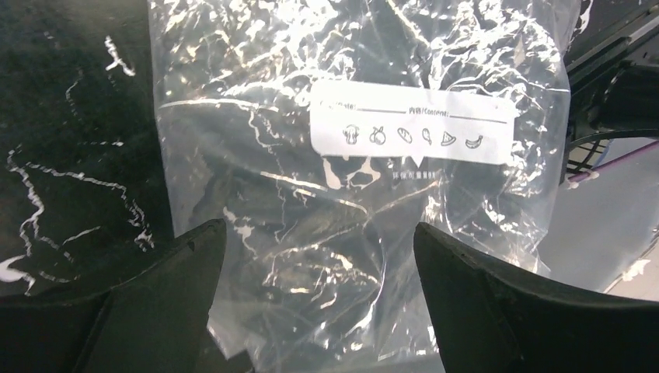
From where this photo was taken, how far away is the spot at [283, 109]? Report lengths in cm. Maybe 18.1 cm.
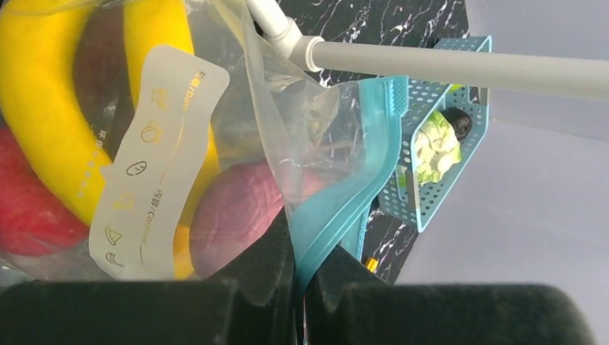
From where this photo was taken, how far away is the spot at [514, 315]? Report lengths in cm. Maybe 3.1 cm.
